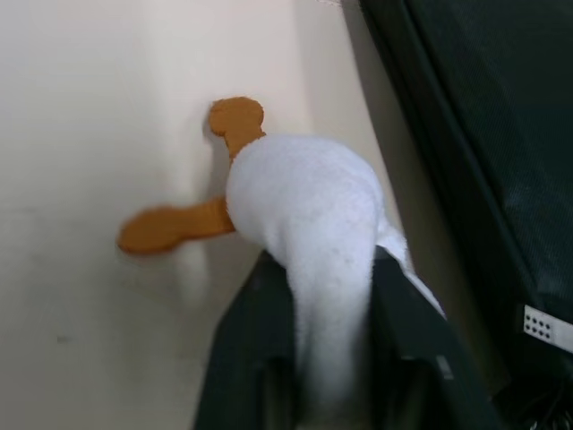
1. Is pixel (234, 106) nearer to the camera than pixel (363, 263), or the other way round?
pixel (363, 263)
2. Is pixel (545, 417) nearer to the camera than pixel (94, 111), or the other way round?
pixel (545, 417)
3. Is pixel (378, 162) nearer to the camera than pixel (559, 340), or the other way round?
pixel (559, 340)
4. Compute the depth of pixel (270, 268) in camera coordinates. Give it in mm. Just the number.
69
5. Estimate the true distance between pixel (559, 340) and pixel (545, 417). Give it in mm. Just the number.
21
6. Roughly how far is pixel (234, 106) from pixel (378, 162) in the actual scene? Give it in mm. Just the number.
65
